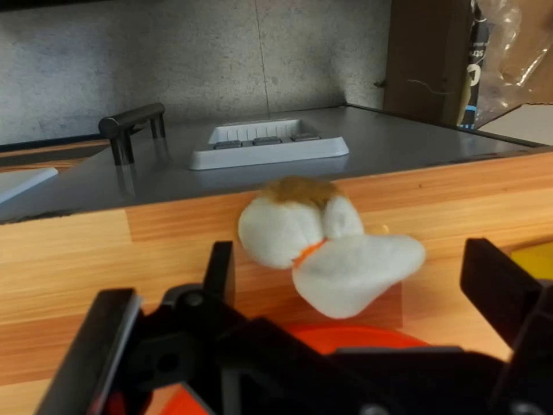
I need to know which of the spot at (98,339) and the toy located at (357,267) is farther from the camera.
Between the spot at (98,339) and the toy located at (357,267), the more distant from the lens is the toy located at (357,267).
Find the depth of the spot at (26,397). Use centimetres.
The distance from the camera to the spot at (26,397) is 19.9 cm.
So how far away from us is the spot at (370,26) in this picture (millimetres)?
From the lens, the spot at (370,26) is about 654 mm away.
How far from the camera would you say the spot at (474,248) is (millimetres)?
From the lens, the spot at (474,248) is about 148 mm away.
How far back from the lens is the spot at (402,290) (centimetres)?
The range from the camera to the spot at (402,290) is 19.5 cm.
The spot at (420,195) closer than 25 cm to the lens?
yep
